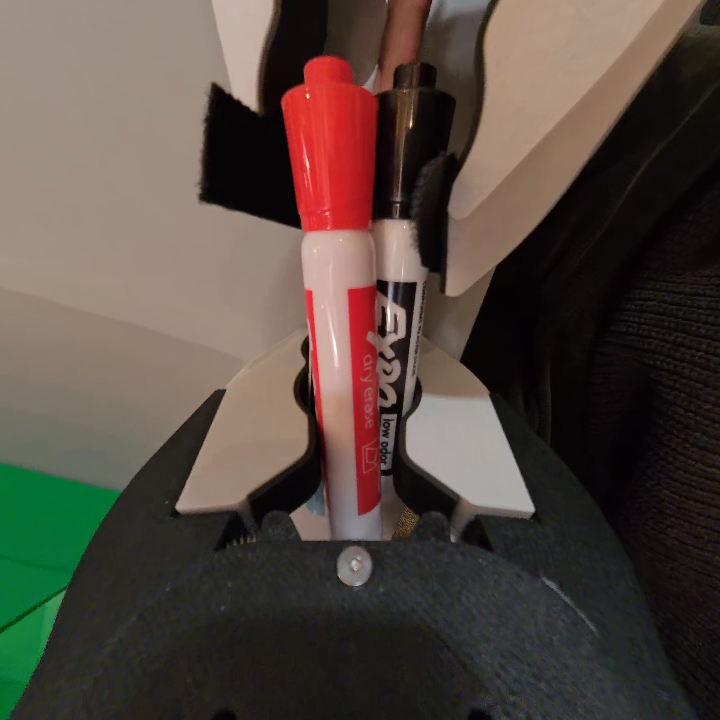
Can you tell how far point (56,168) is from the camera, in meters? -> From the lens, point (56,168) is about 0.133 meters away.
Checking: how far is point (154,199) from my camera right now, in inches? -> Point (154,199) is at a depth of 5.4 inches.
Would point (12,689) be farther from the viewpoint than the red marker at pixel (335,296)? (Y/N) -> Y.
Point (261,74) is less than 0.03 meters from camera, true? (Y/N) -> N.
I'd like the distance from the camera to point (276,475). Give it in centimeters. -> Point (276,475) has a depth from the camera of 6.8 centimeters.
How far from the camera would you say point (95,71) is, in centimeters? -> The estimated depth of point (95,71) from the camera is 12.7 centimeters.
